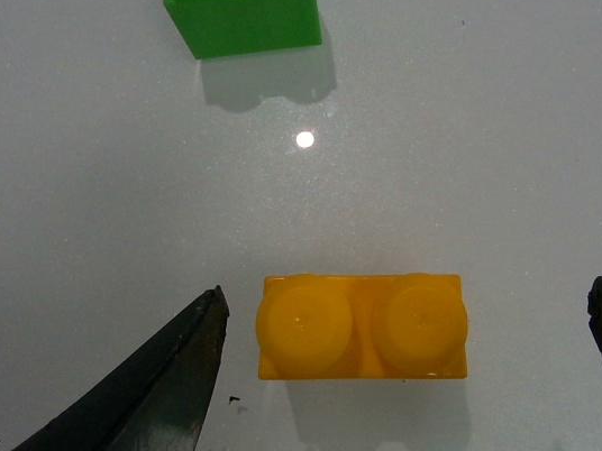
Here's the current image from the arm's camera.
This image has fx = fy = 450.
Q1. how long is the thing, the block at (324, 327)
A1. Approximately 5.6 centimetres.

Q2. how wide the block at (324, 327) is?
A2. Approximately 2.8 centimetres.

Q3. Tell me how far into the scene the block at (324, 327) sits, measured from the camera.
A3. Approximately 11.7 centimetres.

